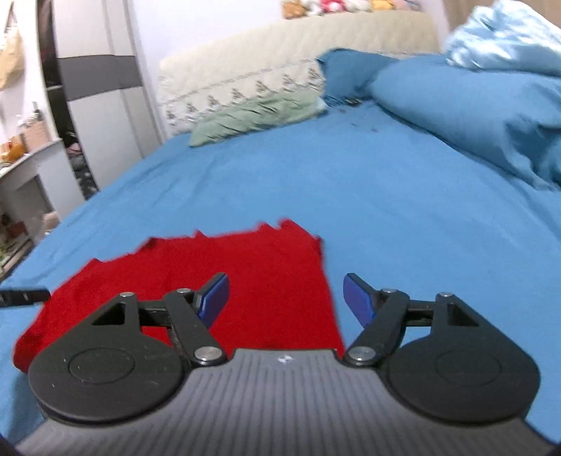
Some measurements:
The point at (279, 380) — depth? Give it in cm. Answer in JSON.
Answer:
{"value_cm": 5.0}
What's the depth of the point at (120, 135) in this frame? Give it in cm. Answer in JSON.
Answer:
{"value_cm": 128.4}
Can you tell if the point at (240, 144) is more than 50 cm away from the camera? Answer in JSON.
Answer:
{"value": true}
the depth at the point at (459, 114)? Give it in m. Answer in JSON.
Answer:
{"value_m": 0.401}
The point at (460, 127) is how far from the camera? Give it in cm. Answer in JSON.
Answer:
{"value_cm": 40.9}
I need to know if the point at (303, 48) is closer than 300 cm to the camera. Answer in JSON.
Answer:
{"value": true}
